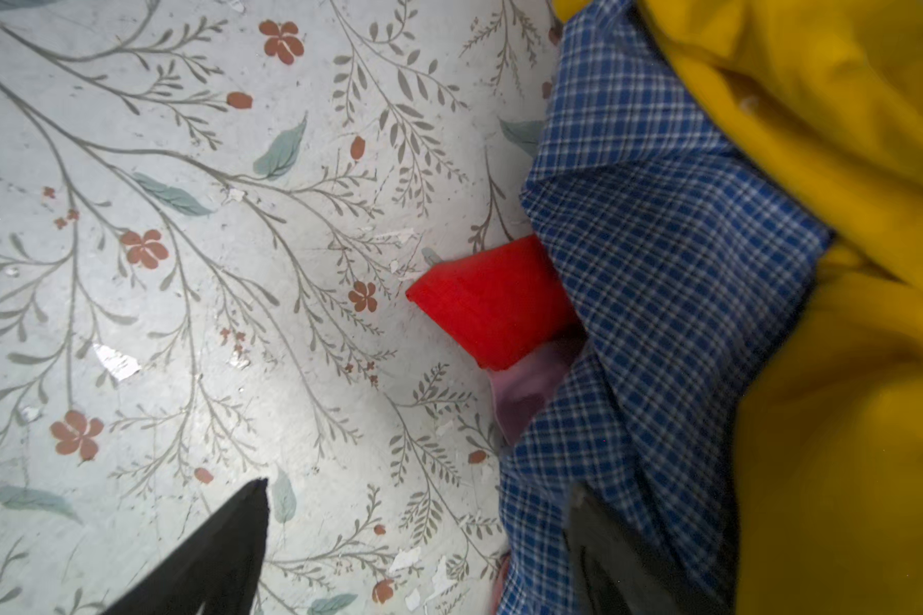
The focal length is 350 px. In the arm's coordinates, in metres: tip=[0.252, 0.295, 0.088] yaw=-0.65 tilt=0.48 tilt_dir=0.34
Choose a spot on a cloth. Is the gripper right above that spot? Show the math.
Cloth: pixel (686, 250)
Where the gripper would land: (371, 401)
Gap right in the picture ~ 0.100 m
Gap up in the picture ~ 0.065 m
Picture right, in the arm's axes = (cos(yaw), sin(yaw)) = (cos(-0.65), sin(-0.65)) = (0.796, -0.605)
Picture up, in the arm's axes = (-sin(yaw), cos(yaw)) = (0.605, 0.796)
Move = gap right * picture right + gap up * picture up = 0.100 * (0.796, -0.605) + 0.065 * (0.605, 0.796) = (0.119, -0.009) m
Target = tip + move = (0.252, 0.295) + (0.119, -0.009) = (0.371, 0.286) m
Distance to move = sqrt(0.119**2 + (-0.009)**2) = 0.119 m
Lined up (within 0.02 m)? 0.119 >= 0.02, so no
